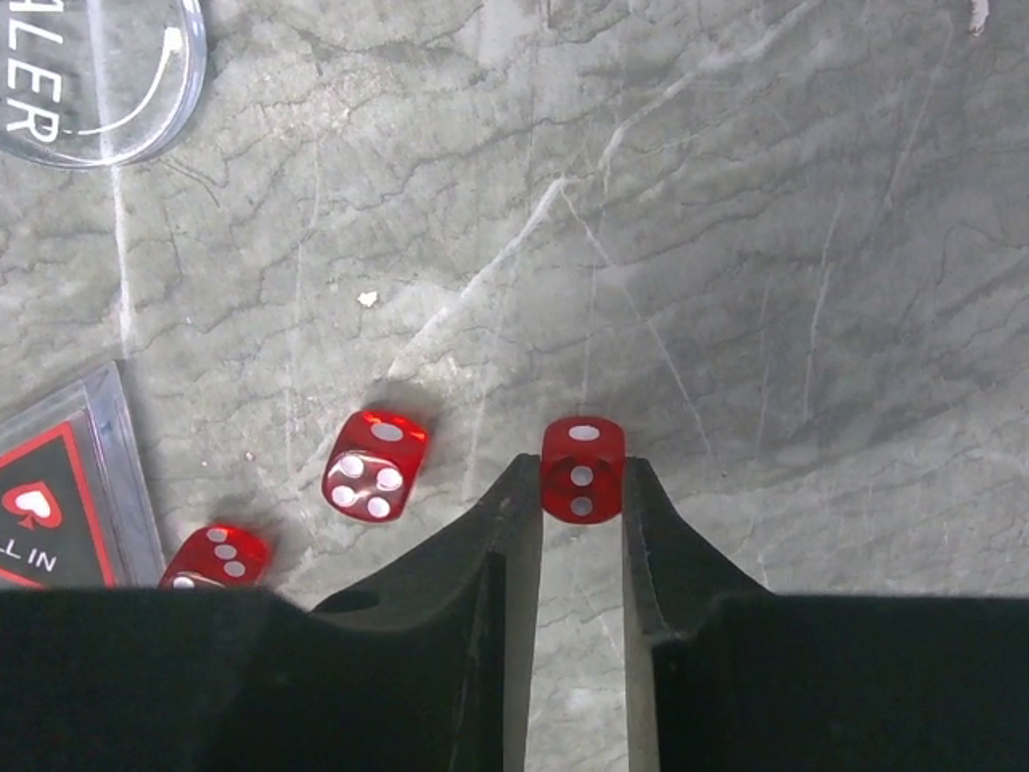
- will need to grip the small red translucent die seen at (381, 443), how wide is it
(in centimeters)
= 1.7
- What is the distance between the camera and the small red translucent die seen at (381, 443)? (in centimeters)
= 14.3
